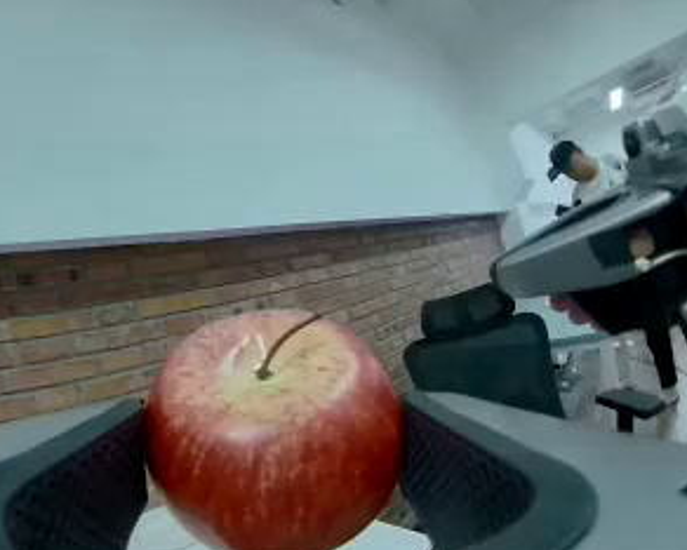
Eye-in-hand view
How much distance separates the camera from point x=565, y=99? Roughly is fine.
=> 9 ft.
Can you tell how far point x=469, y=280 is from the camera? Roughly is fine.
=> 7 ft.
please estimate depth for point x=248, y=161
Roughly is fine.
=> 3 ft.
